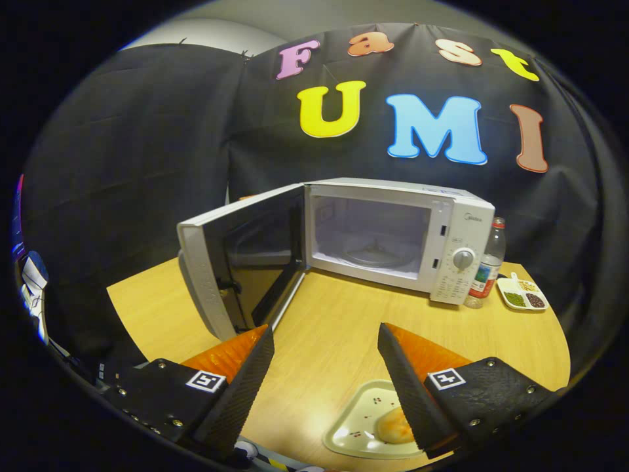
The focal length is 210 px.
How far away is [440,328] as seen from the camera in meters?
0.312

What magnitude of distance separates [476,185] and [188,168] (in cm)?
116.7

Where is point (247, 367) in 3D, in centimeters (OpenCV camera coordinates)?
(-3.4, 7.3, 8.3)

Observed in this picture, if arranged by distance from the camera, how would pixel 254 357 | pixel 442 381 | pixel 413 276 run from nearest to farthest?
pixel 442 381 < pixel 254 357 < pixel 413 276

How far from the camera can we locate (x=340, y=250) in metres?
0.558

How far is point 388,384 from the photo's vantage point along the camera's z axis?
202 millimetres

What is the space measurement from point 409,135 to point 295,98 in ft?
1.814

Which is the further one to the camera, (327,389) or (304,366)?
(304,366)

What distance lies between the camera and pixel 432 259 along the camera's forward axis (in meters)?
0.374

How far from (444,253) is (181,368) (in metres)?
0.397

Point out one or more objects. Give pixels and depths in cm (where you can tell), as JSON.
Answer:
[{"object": "golden bun", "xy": [393, 426]}, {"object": "white microwave", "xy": [400, 236]}, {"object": "red label", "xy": [486, 265], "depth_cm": 31.2}, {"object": "wooden table", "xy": [328, 334], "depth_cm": 33.0}, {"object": "pale tray", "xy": [360, 426]}]

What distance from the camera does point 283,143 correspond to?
875mm

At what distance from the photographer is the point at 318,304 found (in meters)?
0.415

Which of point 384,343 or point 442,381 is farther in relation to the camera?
point 384,343

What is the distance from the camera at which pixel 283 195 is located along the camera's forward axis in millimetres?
342

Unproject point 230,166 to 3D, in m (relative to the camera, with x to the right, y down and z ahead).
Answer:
(-0.450, -0.423, 1.028)

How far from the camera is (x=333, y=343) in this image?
0.310 metres

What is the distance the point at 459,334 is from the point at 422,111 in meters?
0.756
